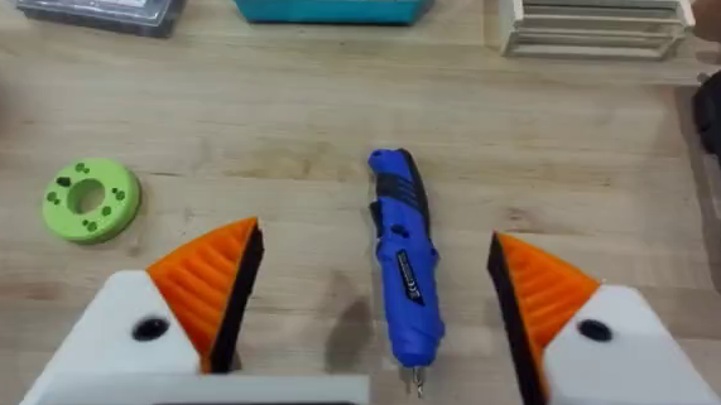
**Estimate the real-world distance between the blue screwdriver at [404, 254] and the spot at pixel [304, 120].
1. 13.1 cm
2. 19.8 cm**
2

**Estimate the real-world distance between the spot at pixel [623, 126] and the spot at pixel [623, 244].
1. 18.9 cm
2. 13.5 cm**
2

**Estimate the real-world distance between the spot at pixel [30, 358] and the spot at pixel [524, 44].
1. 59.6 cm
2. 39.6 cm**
1

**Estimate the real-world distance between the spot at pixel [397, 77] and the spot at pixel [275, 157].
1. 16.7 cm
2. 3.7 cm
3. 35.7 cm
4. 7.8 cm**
1

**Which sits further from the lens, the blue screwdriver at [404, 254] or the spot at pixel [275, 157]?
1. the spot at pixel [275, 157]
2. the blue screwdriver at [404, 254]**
1

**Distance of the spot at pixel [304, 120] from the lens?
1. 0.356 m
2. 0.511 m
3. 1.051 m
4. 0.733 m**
2

